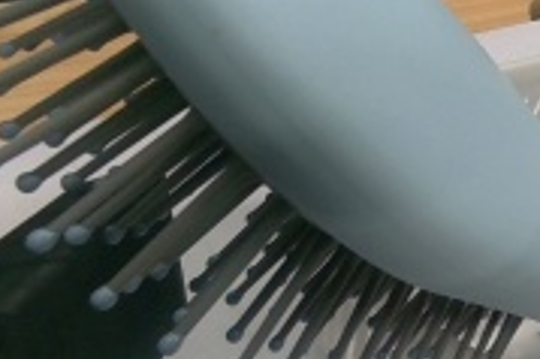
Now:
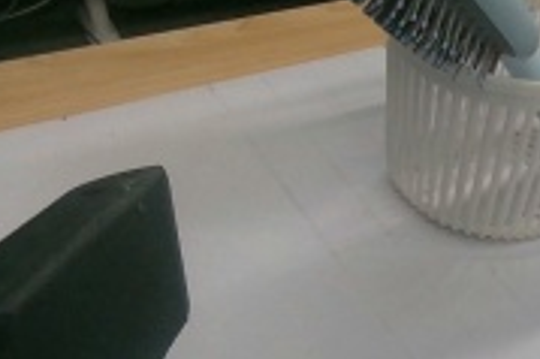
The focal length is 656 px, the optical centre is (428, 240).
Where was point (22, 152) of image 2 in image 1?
out of view
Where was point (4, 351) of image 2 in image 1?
on the gripper
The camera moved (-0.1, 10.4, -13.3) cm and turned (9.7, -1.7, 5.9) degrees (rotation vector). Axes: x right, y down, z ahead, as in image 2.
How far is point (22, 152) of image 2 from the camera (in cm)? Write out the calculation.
In image 1: out of view, so can't triangulate
Estimated depth ≈ 32.0 cm
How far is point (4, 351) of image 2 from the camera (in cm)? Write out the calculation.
In image 1: it moves with the camera, so can't triangulate
Estimated depth ≈ 6.0 cm
